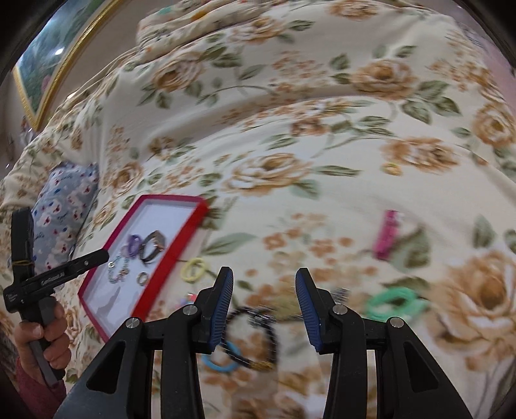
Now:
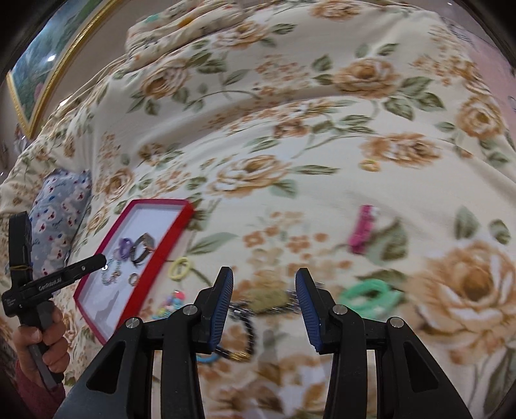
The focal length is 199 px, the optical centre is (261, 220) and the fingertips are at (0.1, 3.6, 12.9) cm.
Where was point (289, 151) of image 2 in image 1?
[308, 150]
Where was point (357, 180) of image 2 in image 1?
[379, 183]
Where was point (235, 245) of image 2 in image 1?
[254, 246]
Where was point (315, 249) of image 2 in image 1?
[340, 254]
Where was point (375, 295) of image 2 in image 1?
[401, 303]
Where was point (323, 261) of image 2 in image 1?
[348, 267]
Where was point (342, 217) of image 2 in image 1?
[366, 221]
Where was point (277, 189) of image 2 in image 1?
[298, 189]
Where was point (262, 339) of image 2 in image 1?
[285, 347]
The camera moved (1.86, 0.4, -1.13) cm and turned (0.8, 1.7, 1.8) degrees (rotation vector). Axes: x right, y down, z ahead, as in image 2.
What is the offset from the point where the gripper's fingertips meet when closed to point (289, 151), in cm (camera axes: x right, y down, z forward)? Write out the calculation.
In image 1: (308, 150)
Lens distortion: too large to triangulate
Depth by eye ~ 33.6 cm
Right of the camera ~ 4.9 cm
Down from the camera ~ -12.3 cm
Offset = (right, down, depth) - fingertips = (4.9, -12.3, 33.6) - (0.1, 3.6, 12.9) = (4.8, -15.9, 20.7) cm
Would closing now pinch that exact spot? no
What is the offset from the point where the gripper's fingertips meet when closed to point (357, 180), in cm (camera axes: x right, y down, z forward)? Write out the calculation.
In image 1: (379, 183)
Lens distortion: too large to triangulate
Depth by eye ~ 23.7 cm
Right of the camera ~ 12.6 cm
Down from the camera ~ -5.3 cm
Offset = (right, down, depth) - fingertips = (12.6, -5.3, 23.7) - (0.1, 3.6, 12.9) = (12.5, -8.9, 10.8) cm
Would closing now pinch that exact spot? no
